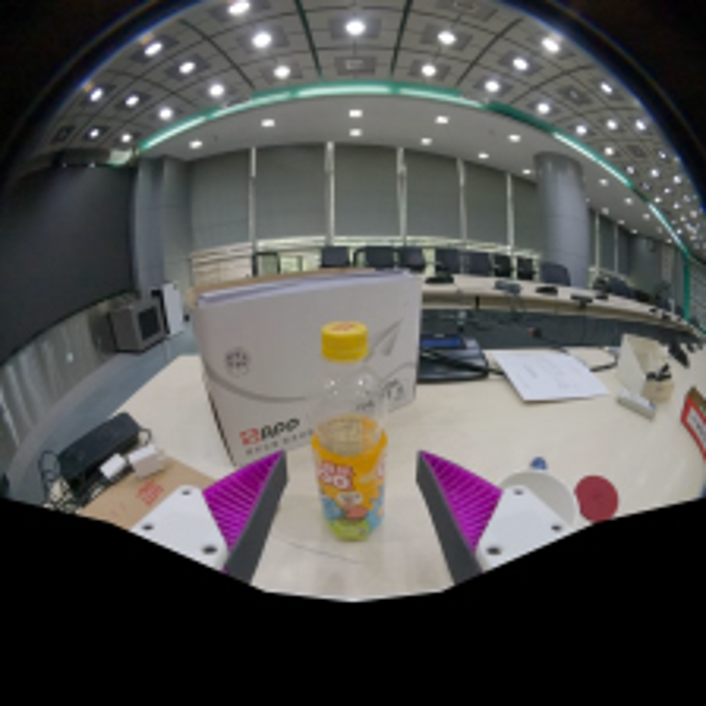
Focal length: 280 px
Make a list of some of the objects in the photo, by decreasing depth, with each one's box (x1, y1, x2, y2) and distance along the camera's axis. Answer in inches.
1. black office chair: [517, 255, 536, 281]; 210.6 in
2. black office chair: [492, 252, 514, 277]; 204.7 in
3. black office chair: [463, 252, 492, 277]; 196.8 in
4. black office chair: [397, 246, 425, 274]; 192.7 in
5. black office chair: [435, 249, 463, 274]; 192.3 in
6. black office chair: [321, 246, 350, 268]; 177.9 in
7. black office chair: [362, 246, 397, 268]; 177.8 in
8. black office chair: [252, 252, 281, 277]; 177.5 in
9. black office chair: [539, 262, 570, 287]; 110.3 in
10. black electronic device: [416, 334, 489, 381]; 21.9 in
11. white paper sheet: [492, 353, 608, 400]; 20.1 in
12. white cardboard box: [192, 271, 422, 466]; 11.5 in
13. white power adapter: [126, 444, 164, 479]; 10.7 in
14. plastic bottle: [309, 321, 388, 539]; 7.0 in

